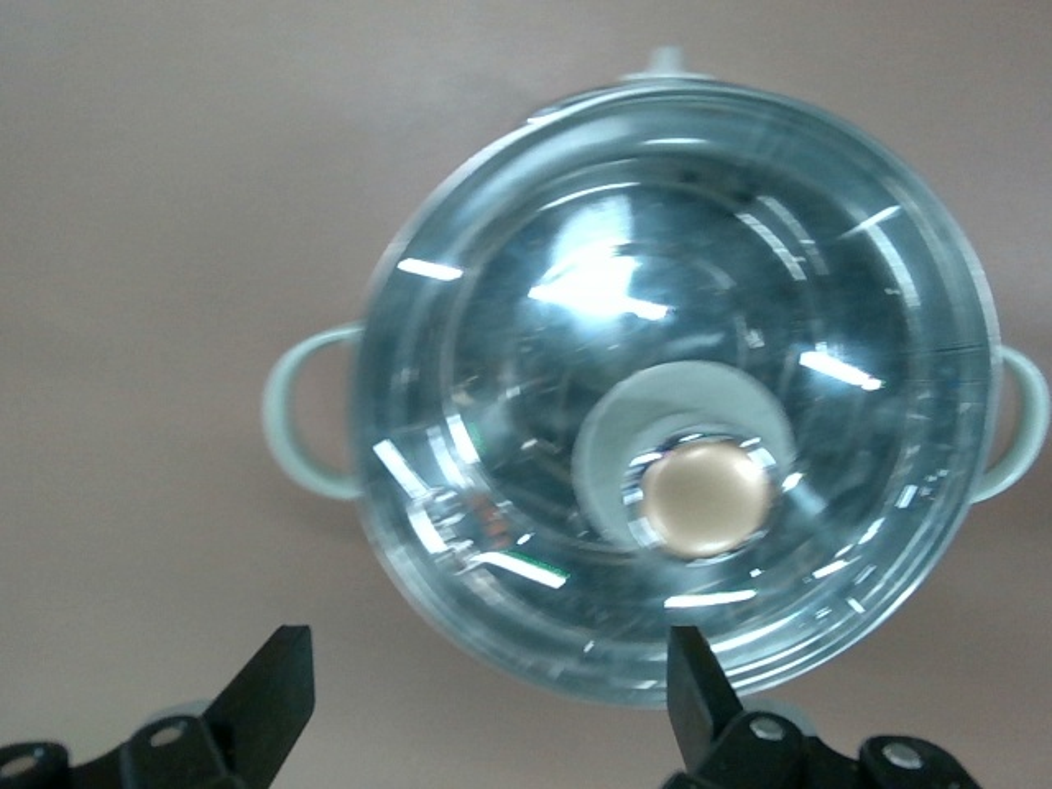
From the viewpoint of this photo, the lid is 29.6 centimetres away.
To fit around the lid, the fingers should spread 23.1 centimetres.
